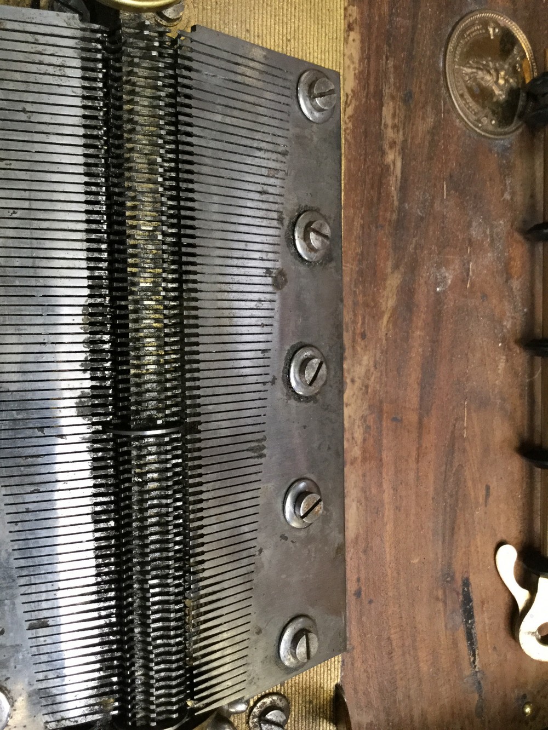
How long is the brass medallion near (489, 72) from one end to the other? A rough figure will do.

3 centimeters

